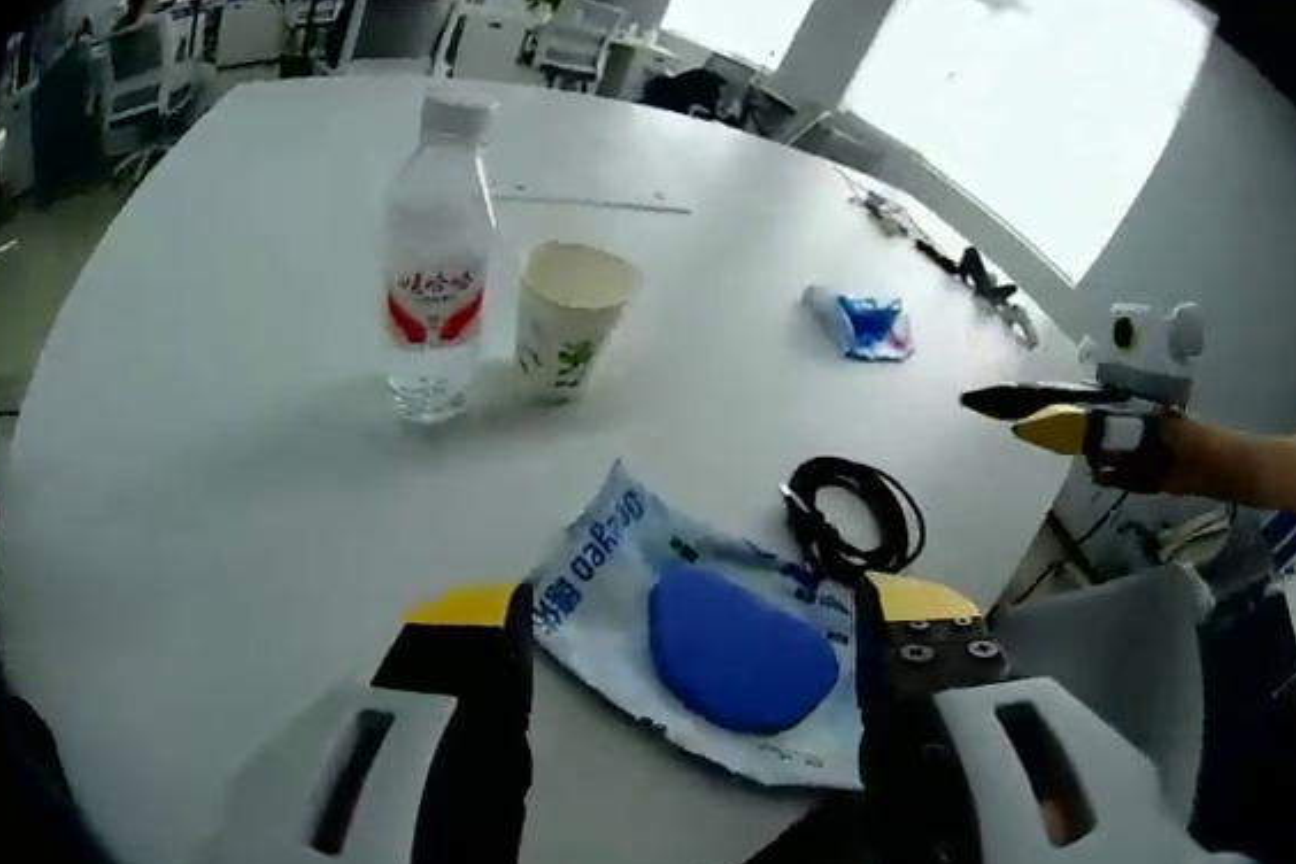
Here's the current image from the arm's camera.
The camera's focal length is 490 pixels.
Depth-wise, of the paper cup and the small blue packet, the nearer is the paper cup.
